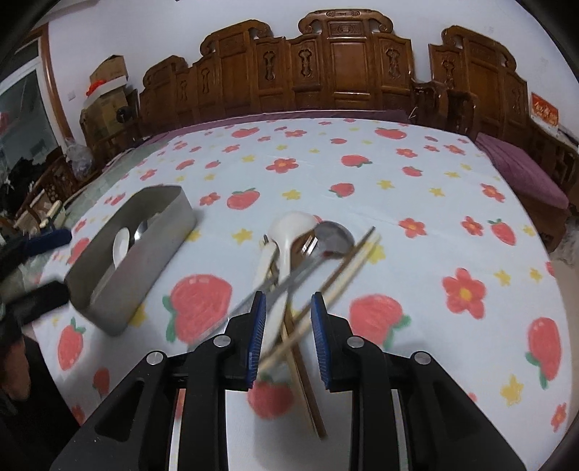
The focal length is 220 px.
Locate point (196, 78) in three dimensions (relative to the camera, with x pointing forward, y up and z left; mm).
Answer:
(1153, 1168, 649)

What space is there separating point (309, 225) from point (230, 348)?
16.3 centimetres

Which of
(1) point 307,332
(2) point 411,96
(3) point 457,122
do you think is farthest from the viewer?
(2) point 411,96

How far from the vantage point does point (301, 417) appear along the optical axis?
0.401 feet

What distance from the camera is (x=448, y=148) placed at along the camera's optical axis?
14.71 inches

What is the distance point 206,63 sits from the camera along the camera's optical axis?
1.072 meters

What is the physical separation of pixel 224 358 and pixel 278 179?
30.4 cm

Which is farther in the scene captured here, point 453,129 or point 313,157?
point 453,129

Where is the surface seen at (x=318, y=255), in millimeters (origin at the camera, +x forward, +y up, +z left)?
(208, -11, -29)

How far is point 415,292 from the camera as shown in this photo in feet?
0.577

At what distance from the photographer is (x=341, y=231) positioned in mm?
228

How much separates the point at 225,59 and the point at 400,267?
1.562 m

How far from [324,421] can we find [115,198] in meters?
0.621

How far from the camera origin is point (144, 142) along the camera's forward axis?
136.8 cm

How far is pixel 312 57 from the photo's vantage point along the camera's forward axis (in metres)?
0.904

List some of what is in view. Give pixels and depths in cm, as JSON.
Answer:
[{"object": "white ladle", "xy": [289, 224], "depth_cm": 22.4}, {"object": "grey metal tray", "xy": [170, 232], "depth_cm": 24.5}]

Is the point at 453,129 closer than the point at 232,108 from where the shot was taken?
Yes

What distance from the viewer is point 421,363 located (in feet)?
0.198
